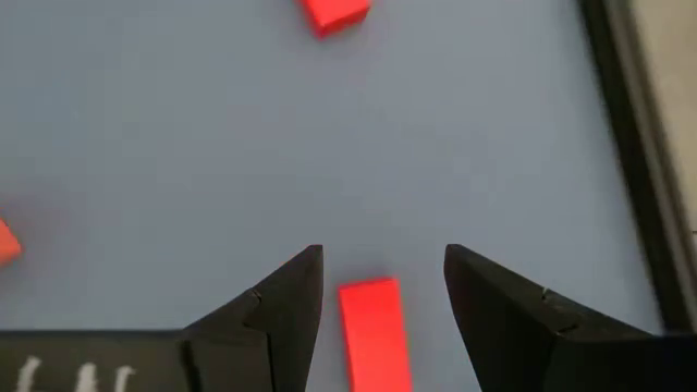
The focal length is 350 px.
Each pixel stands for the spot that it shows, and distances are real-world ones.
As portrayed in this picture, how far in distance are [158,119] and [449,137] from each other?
153 millimetres

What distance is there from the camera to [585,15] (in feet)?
0.734

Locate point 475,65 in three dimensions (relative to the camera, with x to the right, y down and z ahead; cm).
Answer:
(7.4, -7.8, 20.7)

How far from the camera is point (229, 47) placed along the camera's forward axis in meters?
0.180

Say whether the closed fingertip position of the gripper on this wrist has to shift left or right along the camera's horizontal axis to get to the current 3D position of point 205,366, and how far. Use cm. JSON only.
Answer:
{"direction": "left", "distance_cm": 2.6}

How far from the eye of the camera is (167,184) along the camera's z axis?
0.559ft

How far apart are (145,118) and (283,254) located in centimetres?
9.5

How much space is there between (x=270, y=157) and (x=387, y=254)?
0.080 metres

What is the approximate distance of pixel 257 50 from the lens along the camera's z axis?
18.2cm

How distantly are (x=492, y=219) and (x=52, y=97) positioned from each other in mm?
233

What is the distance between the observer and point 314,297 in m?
0.088

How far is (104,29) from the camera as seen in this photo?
16.8 centimetres

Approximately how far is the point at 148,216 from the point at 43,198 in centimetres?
4.6

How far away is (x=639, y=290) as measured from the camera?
8.66 inches

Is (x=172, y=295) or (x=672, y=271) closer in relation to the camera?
(x=172, y=295)

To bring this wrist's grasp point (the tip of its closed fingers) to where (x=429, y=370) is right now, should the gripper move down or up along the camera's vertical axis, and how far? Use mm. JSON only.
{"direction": "down", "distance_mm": 76}

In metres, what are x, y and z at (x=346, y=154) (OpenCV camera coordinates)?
(-0.002, -0.023, 0.189)

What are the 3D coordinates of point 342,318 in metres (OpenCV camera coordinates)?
(-0.004, 0.060, 0.175)

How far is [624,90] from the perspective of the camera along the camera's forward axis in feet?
0.707

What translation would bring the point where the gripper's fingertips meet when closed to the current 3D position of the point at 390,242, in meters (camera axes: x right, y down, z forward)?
(0.011, 0.006, 0.081)

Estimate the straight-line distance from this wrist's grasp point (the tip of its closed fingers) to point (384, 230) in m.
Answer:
0.082

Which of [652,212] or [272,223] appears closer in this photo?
[272,223]

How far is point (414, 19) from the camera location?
0.658 feet

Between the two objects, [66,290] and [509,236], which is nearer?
[66,290]

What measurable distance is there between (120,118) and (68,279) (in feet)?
0.257
